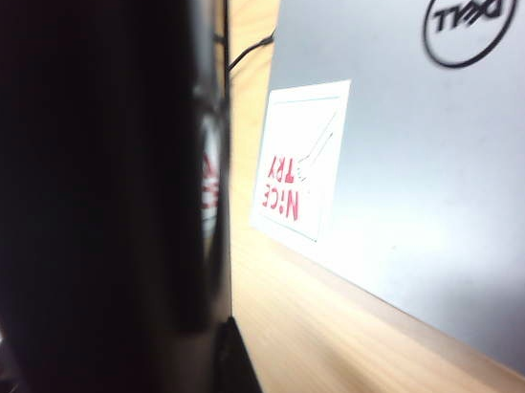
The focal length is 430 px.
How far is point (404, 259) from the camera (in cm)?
17.1
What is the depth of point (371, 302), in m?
0.213
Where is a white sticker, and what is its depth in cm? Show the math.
Pixel: (305, 116)
Edges: (285, 244), (310, 85)
Size in pixels = √((310 − 285)² + (244 − 85)²) = 161 px
Actual size ≈ 9.4 cm
Distance = focal length × actual size / size in pixels = 430 × 9.4 / 161 = 25.1 cm
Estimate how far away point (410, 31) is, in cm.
18.1
